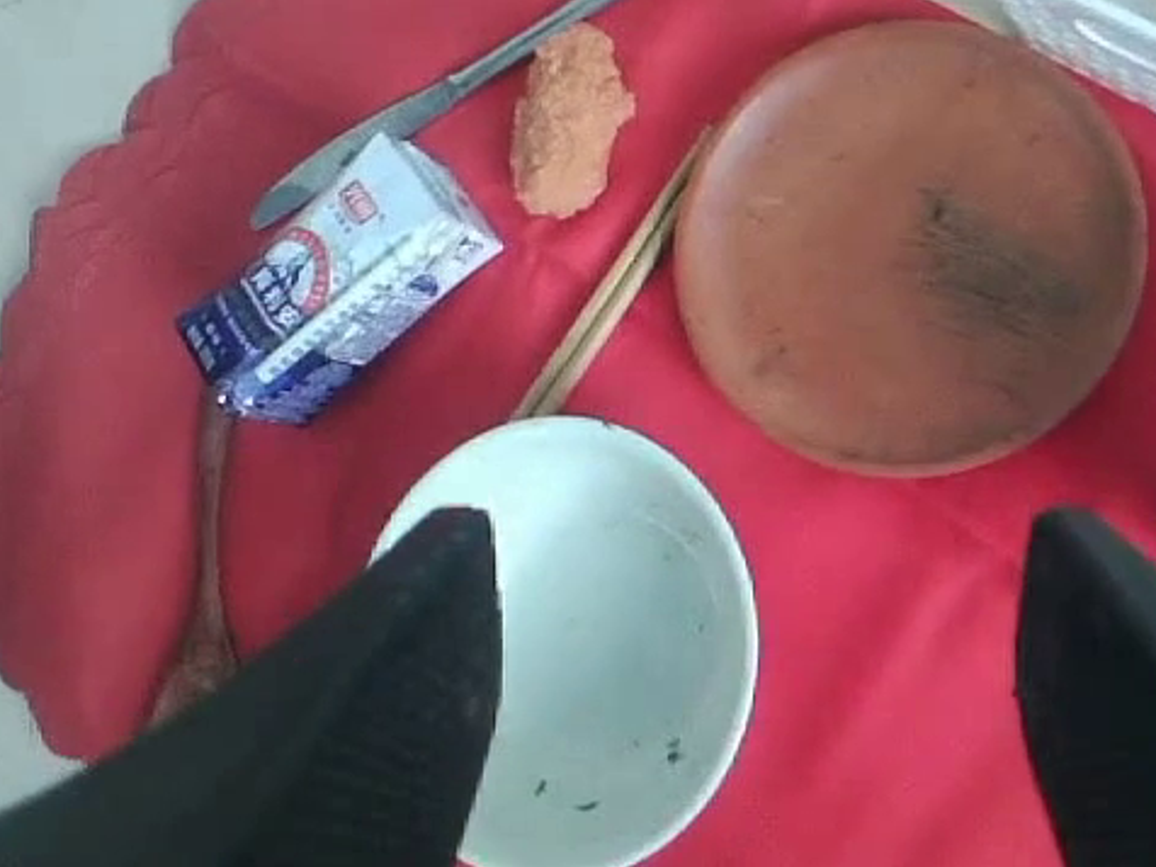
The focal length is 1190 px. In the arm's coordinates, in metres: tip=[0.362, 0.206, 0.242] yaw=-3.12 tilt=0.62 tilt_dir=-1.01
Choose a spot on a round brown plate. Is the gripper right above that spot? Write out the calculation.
Round brown plate: at (909, 241)
Where the gripper would land: (1033, 507)
Gap right in the image ≈ -0.037 m
Gap up in the image ≈ 0.082 m
Image right, in the arm's axes = (cos(yaw), sin(yaw)) = (cos(-3.12), sin(-3.12)) = (-1.000, -0.022)
Image up, in the arm's axes = (-sin(yaw), cos(yaw)) = (0.022, -1.000)
Move = gap right * image right + gap up * image up = -0.037 * (-1.000, -0.022) + 0.082 * (0.022, -1.000) = (0.039, -0.081) m
Goal = tip + move = (0.362, 0.206) + (0.039, -0.081) = (0.401, 0.125) m
Length of the move = sqrt(0.039^2 + (-0.081)^2) = 0.090 m
Lined up (within 0.02 m)? 0.090 >= 0.02, so no
